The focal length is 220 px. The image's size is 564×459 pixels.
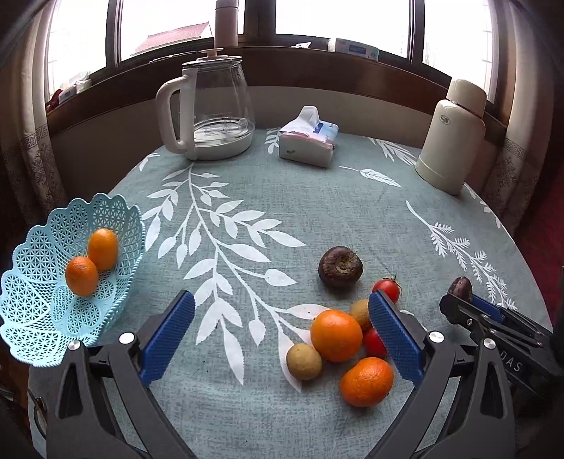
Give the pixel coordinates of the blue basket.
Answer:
(42, 318)

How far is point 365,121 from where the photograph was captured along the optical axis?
0.540 meters

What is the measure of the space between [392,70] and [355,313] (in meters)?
0.645

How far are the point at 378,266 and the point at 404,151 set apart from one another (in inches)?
15.84

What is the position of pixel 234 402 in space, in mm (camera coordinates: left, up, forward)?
(33, -124, 119)

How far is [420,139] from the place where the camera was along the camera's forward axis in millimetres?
558

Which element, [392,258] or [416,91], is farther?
[416,91]

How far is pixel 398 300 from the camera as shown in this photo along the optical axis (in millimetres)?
186

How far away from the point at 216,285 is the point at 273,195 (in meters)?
0.147

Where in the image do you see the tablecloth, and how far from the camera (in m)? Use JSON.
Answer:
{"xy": [282, 212], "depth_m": 0.267}

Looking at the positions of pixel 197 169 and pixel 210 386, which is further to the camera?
pixel 197 169

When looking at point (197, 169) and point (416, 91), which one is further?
point (416, 91)

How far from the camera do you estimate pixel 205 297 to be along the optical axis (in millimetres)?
182

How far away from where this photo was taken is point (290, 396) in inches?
4.97

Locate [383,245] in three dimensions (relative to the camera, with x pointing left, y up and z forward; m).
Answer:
(-0.124, -0.017, 0.238)

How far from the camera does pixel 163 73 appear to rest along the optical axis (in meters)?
0.413

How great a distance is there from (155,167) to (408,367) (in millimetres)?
428

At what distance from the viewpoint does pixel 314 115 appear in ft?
1.281

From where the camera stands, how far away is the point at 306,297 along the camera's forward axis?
7.47 inches
